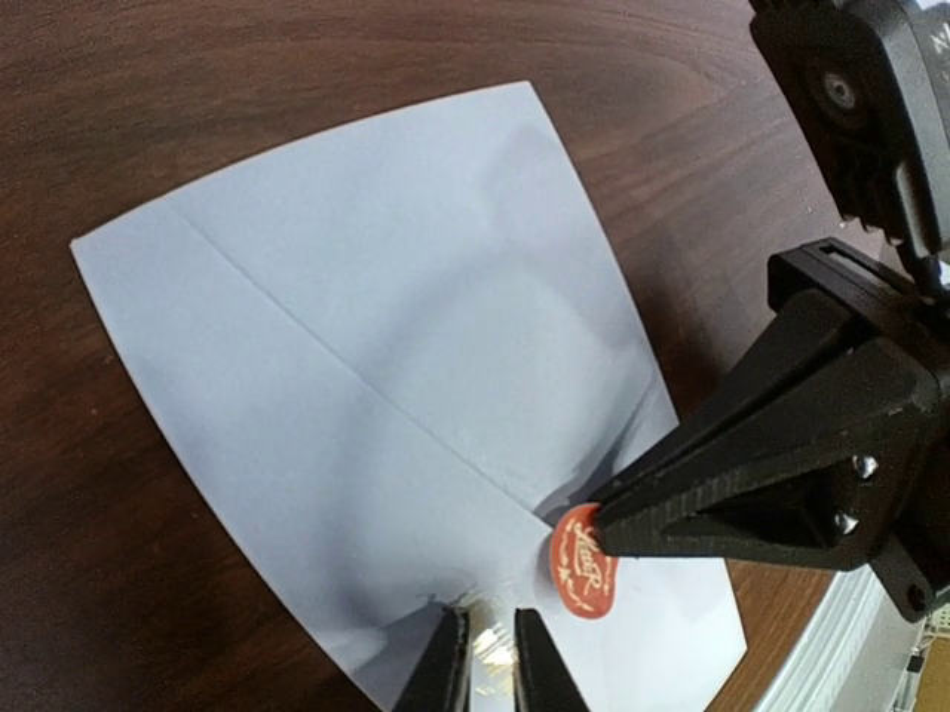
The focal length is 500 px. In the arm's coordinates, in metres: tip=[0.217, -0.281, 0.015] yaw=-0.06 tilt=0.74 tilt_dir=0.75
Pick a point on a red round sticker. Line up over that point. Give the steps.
Red round sticker: at (582, 570)
Going straight down, the gripper lands at: (472, 617)
Gap right in the picture ≈ 0.027 m
Gap up in the picture ≈ 0.008 m
Picture right, in the arm's axes = (cos(yaw), sin(yaw)) = (cos(-0.06), sin(-0.06)) = (0.998, -0.060)
Picture up, in the arm's axes = (-sin(yaw), cos(yaw)) = (0.060, 0.998)
Move = gap right · picture right + gap up · picture up = 0.027 · (0.998, -0.060) + 0.008 · (0.060, 0.998) = (0.027, 0.006) m
Goal = tip + move = (0.217, -0.281) + (0.027, 0.006) = (0.244, -0.275) m
Distance to move = √(0.027² + 0.006²) = 0.028 m
Lined up before moving (within 0.02 m)? 0.028 ≥ 0.02, so no
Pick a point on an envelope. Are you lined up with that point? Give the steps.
Envelope: at (374, 327)
Going straight down, the gripper lands at: (472, 617)
Gap right in the picture ≈ -0.023 m
Gap up in the picture ≈ 0.061 m
Picture right, in the arm's axes = (cos(yaw), sin(yaw)) = (cos(-0.06), sin(-0.06)) = (0.998, -0.060)
Picture up, in the arm's axes = (-sin(yaw), cos(yaw)) = (0.060, 0.998)
Move = gap right · picture right + gap up · picture up = -0.023 · (0.998, -0.060) + 0.061 · (0.060, 0.998) = (-0.019, 0.062) m
Goal = tip + move = (0.217, -0.281) + (-0.019, 0.062) = (0.198, -0.219) m
Distance to move = √((-0.019)² + 0.062²) = 0.065 m
Lined up (within 0.02 m)? 0.065 ≥ 0.02, so no
